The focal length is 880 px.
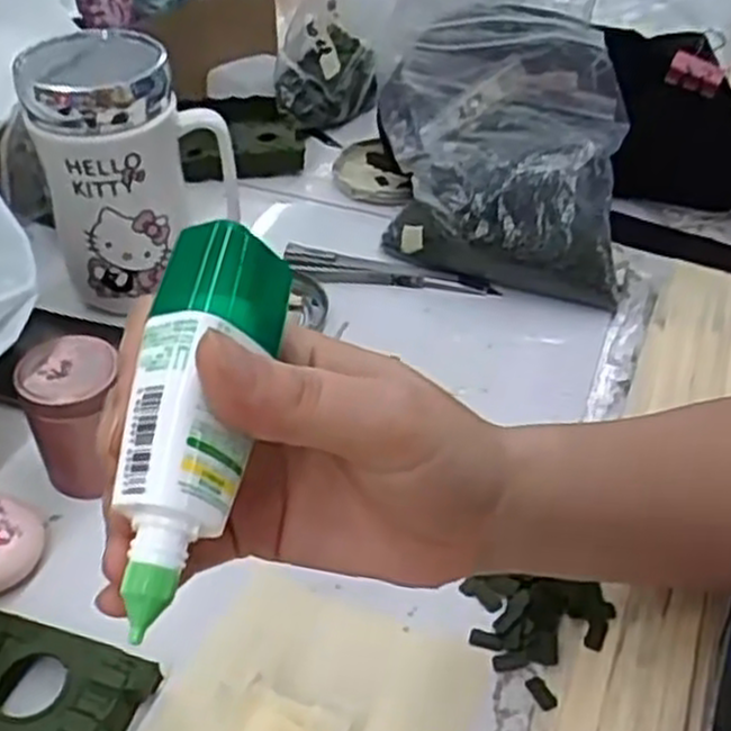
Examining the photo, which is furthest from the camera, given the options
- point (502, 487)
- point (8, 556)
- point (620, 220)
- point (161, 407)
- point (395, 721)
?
point (620, 220)

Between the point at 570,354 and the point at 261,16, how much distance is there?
0.392 metres

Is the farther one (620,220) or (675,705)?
(620,220)

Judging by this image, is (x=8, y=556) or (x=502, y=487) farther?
(x=8, y=556)

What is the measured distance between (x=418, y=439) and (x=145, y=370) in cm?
6.9

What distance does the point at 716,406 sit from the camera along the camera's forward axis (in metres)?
0.367

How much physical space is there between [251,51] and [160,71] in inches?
11.31

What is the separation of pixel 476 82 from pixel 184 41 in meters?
0.248

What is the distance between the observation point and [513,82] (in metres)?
0.562

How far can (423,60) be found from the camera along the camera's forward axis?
562 mm

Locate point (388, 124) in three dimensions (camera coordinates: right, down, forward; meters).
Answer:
(0.016, -0.161, 0.595)

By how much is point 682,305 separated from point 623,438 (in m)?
0.232

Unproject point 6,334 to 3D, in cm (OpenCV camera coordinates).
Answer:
(-15.8, -1.4, 39.1)

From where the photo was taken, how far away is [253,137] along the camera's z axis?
0.637 metres

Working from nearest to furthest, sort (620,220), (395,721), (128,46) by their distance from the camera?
(395,721) < (128,46) < (620,220)

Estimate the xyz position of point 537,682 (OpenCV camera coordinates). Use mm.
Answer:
(69, 127, 347)

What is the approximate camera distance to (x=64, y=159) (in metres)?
0.447

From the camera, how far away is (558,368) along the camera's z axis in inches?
22.43

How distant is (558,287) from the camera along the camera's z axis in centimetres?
52.6

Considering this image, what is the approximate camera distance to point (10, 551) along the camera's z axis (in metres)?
0.370

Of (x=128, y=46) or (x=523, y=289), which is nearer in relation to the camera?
(x=128, y=46)

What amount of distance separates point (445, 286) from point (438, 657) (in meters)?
0.250

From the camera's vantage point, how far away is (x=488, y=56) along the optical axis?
1.784 feet
